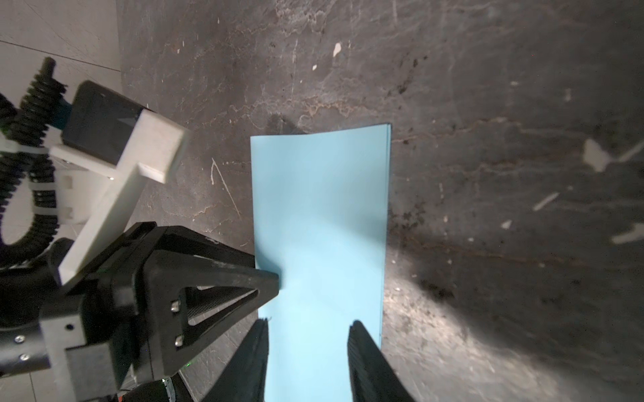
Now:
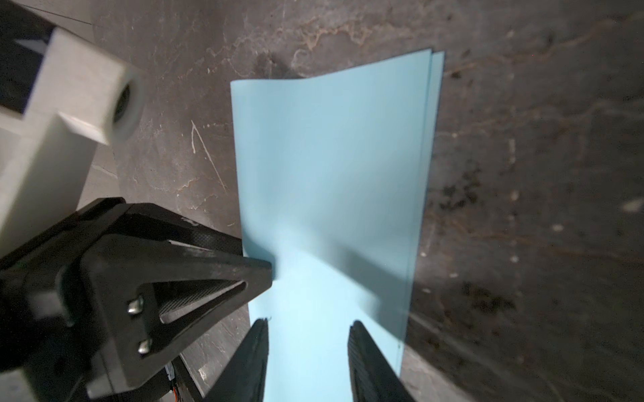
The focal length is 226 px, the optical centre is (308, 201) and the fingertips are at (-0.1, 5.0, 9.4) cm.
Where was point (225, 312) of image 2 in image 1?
[240, 315]
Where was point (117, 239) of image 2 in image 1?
[164, 253]
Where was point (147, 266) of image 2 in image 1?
[187, 273]
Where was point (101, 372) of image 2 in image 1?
[146, 360]
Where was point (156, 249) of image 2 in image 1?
[193, 261]
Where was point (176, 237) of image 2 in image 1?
[201, 252]
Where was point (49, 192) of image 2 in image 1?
[119, 216]
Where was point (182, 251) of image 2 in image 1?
[211, 263]
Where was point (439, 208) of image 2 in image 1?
[401, 228]
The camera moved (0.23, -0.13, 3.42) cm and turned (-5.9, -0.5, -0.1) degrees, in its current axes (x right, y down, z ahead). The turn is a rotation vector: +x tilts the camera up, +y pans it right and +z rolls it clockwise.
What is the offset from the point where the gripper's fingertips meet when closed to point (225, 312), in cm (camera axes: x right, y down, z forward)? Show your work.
In image 1: (240, 315)
Lens distortion: small, but non-square pixels can throw off triangulation
Estimated depth ≈ 12.5 cm
Right of the camera ≈ -4.6 cm
Down from the camera ≈ 5.7 cm
Offset = (right, down, depth) - fingertips = (-4.6, 5.7, 12.5) - (-0.1, 5.0, 9.4) = (-4.5, 0.7, 3.1) cm
Is that point where the fingertips would close? no
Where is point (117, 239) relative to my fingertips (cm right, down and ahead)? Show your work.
In image 1: (164, 253)
Lens distortion: small
With the camera's turn undone = (164, 253) rotated by (5.9, 0.5, 0.1) degrees = (169, 229)
Parallax in x = 169 - 117 = 52 px
Pixels from centre = 169 - 308 = -139 px
Depth = (focal length * move right - pixels from centre * move ahead) / parallax = (226 * 0.23 - (-139) * 3.42) / 52 = (51.98 - (-475.38)) / 52 = 527.36 / 52 = 10.1 cm
Right of the camera = (x - centre x) * depth / focal length = (117 - 308) * 10.1 / 226 = -8.5 cm
Down from the camera = (y - centre y) * depth / focal length = (239 - 201) * 10.1 / 226 = 1.7 cm
Offset = (right, down, depth) - fingertips = (-8.5, 1.7, 10.1) - (-0.1, 5.0, 9.4) = (-8.4, -3.3, 0.7) cm
Is that point where the fingertips would close? no
